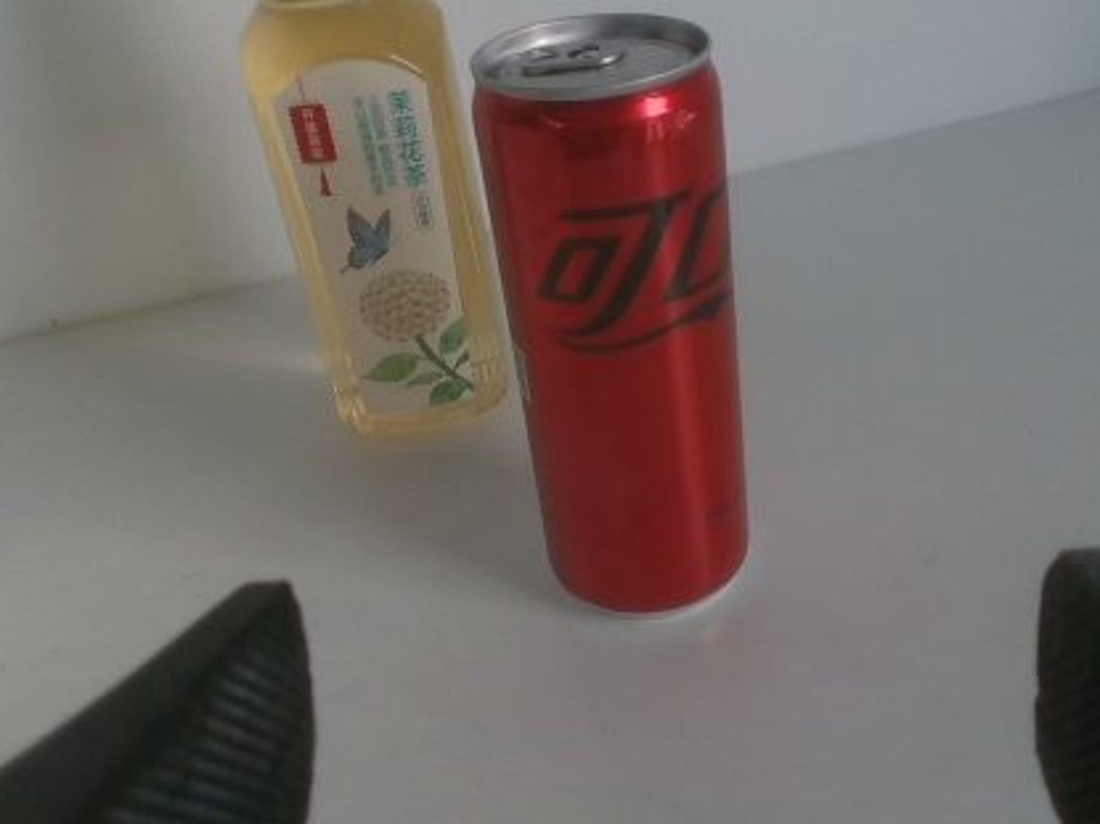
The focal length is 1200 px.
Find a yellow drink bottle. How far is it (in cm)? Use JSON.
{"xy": [364, 215], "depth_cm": 36.4}
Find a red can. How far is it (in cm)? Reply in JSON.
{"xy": [616, 321], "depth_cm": 26.8}
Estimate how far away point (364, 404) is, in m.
0.401
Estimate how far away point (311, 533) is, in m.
0.369
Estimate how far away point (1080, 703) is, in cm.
10.8
